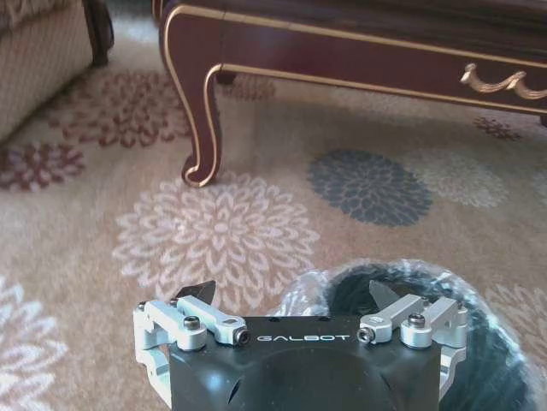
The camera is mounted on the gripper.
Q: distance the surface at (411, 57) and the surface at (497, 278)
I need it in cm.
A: Best guess: 54.2 centimeters.
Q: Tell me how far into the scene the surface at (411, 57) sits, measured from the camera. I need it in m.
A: It's 0.673 meters away.
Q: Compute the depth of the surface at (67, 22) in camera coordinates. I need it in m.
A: The depth is 1.056 meters.
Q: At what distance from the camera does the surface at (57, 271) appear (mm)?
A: Roughly 632 millimeters.
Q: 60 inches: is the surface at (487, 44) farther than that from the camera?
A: no
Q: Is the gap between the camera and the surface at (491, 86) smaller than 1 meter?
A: yes
